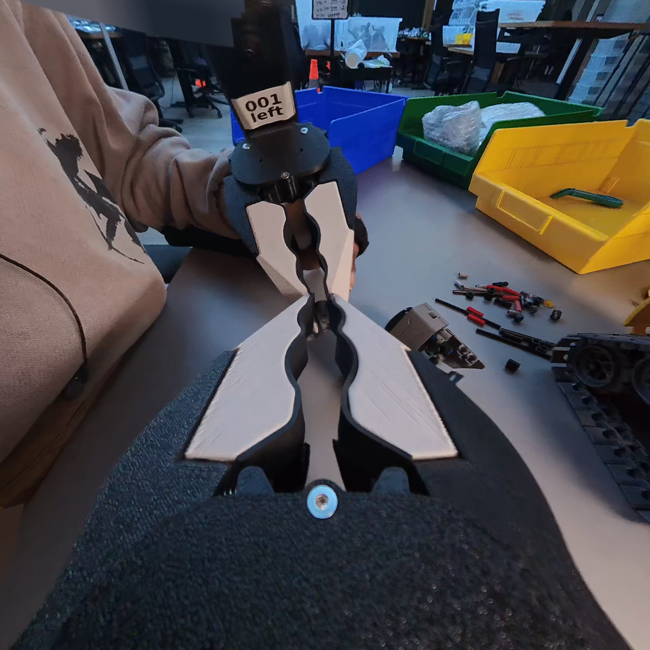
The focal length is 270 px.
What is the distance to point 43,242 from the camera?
0.524 feet

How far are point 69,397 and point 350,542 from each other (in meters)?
0.211

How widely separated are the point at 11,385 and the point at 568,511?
1.009 ft

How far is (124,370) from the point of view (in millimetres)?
222

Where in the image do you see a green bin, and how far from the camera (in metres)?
(441,153), 0.480 metres

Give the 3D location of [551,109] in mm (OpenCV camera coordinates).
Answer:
(456, -433, 550)

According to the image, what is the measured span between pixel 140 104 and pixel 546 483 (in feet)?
1.656

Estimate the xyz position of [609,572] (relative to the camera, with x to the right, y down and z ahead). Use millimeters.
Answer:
(148, 129, 143)

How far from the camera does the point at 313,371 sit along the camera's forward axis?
22.4 centimetres

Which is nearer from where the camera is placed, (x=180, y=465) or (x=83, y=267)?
(x=180, y=465)

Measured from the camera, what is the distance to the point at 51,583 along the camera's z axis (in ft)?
0.450

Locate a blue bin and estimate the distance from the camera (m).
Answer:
(352, 121), 0.421 m

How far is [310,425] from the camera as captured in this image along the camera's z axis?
0.194 metres

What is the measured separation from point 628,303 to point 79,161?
52.9cm

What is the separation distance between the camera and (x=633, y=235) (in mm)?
278

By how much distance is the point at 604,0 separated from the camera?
3.712 meters

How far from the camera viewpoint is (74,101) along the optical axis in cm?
24.3

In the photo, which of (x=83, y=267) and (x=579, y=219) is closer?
(x=83, y=267)

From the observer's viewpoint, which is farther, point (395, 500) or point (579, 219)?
point (579, 219)
